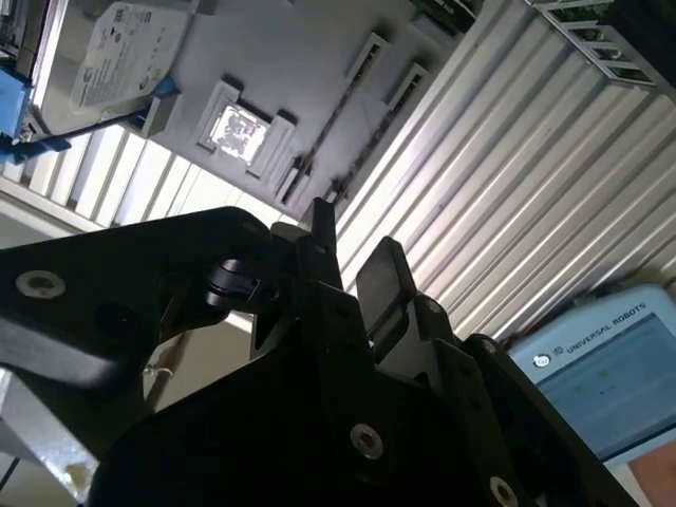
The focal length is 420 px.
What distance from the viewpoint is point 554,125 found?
0.333 metres

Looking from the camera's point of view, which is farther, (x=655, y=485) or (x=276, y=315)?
(x=655, y=485)

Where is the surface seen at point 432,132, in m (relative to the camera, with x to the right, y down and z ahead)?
(0.077, -0.097, 0.336)

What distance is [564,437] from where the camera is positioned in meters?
0.088

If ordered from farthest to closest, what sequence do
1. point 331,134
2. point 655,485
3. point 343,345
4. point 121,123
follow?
point 655,485 > point 331,134 > point 121,123 > point 343,345

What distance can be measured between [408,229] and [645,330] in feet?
0.801

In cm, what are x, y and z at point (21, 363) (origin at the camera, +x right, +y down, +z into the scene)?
(-4.8, 1.7, 6.3)

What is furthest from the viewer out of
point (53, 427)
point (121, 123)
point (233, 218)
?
point (121, 123)

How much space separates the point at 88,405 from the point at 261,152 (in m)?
0.283

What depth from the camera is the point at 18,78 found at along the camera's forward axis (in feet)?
0.568

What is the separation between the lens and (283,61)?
0.305m

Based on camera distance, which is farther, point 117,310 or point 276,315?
point 276,315

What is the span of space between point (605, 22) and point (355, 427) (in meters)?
0.213

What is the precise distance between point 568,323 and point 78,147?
0.461 meters

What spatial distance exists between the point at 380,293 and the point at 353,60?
228 mm

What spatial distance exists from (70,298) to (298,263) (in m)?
0.052

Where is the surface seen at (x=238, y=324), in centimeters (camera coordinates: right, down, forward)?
(-10.3, 7.5, 43.4)

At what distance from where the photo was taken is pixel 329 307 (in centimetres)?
8.9

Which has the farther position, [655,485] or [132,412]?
[655,485]

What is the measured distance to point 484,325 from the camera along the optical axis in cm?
42.7

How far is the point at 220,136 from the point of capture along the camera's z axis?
320mm

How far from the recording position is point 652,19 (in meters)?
0.175

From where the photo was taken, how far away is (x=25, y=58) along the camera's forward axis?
0.567 ft
